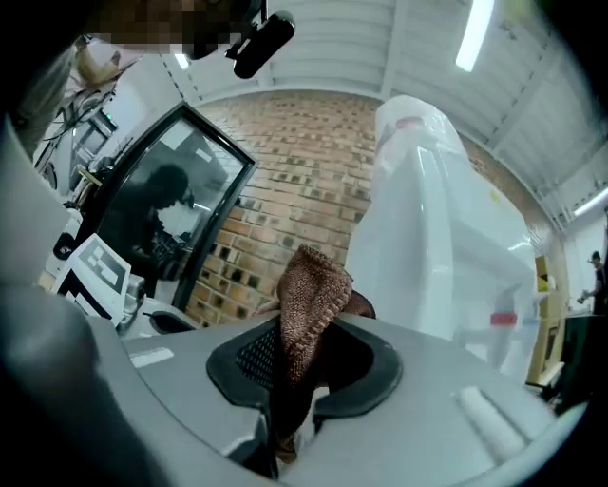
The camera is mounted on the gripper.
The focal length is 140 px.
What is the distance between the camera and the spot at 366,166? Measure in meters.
That's 0.652 m.
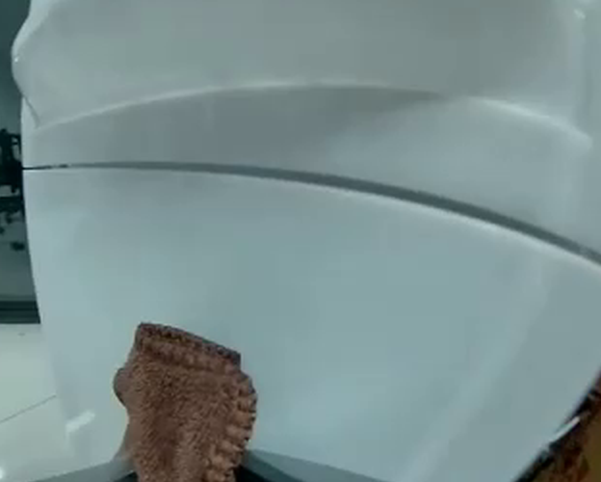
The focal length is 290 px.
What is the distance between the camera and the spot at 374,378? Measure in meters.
That's 0.076 m.
